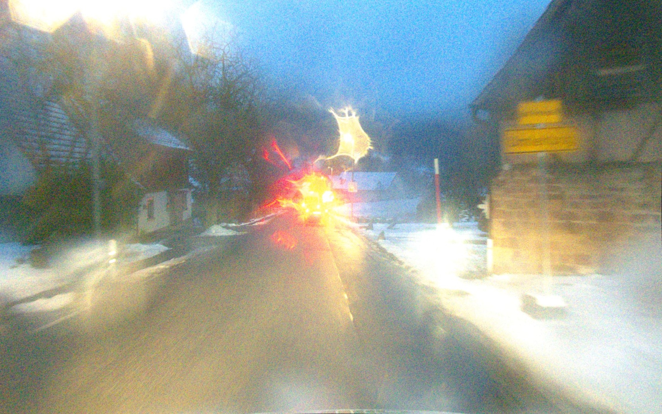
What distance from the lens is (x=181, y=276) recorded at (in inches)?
493

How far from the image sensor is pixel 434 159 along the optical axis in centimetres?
1137

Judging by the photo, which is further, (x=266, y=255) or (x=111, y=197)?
(x=111, y=197)

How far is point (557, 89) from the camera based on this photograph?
1174cm

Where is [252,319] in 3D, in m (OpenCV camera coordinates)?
(-1.14, 1.51, 7.58)

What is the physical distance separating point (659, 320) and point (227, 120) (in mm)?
24362

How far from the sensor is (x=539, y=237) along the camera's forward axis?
12.1 metres

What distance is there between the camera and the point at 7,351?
6.46m

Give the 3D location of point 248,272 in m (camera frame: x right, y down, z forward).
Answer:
(-2.09, 1.53, 13.13)

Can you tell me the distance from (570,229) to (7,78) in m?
12.1

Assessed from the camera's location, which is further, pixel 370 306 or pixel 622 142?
pixel 622 142

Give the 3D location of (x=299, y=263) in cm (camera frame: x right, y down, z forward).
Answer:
(-95, 148, 1442)

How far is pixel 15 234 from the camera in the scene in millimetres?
21993

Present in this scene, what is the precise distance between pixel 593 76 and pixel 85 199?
15.5m

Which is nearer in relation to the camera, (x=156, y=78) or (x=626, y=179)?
(x=626, y=179)

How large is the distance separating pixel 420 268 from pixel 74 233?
11.7 metres

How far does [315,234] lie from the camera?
1456 inches

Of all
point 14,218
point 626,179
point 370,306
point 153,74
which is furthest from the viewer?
point 14,218

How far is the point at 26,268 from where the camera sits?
14832 mm

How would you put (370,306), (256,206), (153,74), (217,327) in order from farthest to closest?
(256,206)
(153,74)
(370,306)
(217,327)

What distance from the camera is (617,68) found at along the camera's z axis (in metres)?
11.0

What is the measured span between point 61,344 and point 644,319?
23.7 ft

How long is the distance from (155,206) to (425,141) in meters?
25.5
